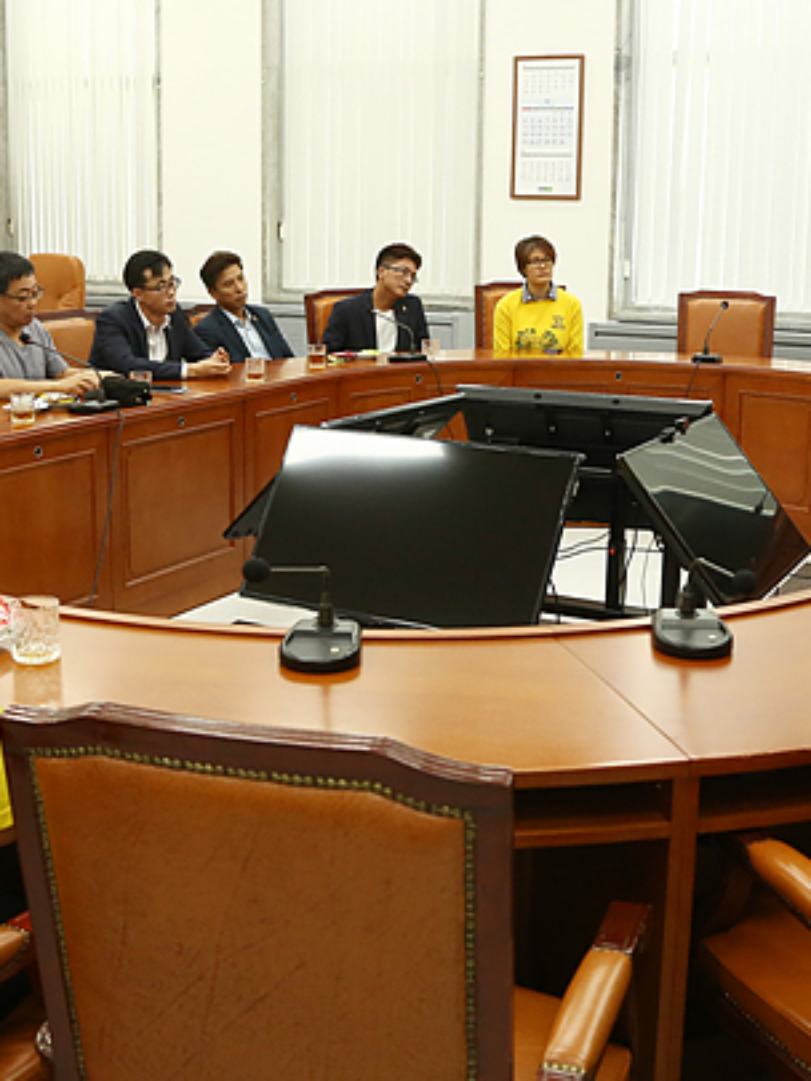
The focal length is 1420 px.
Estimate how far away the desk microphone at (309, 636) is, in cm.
203.3
